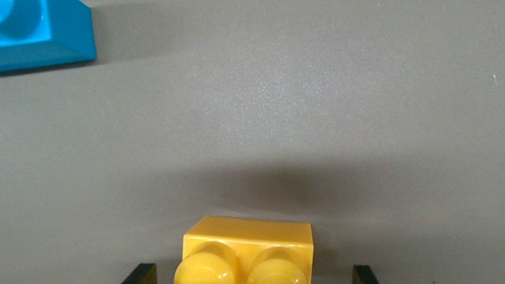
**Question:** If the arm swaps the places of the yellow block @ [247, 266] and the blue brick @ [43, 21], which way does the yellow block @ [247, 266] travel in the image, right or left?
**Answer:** Left

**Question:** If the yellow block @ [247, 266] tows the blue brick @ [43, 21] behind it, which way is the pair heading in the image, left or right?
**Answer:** Right

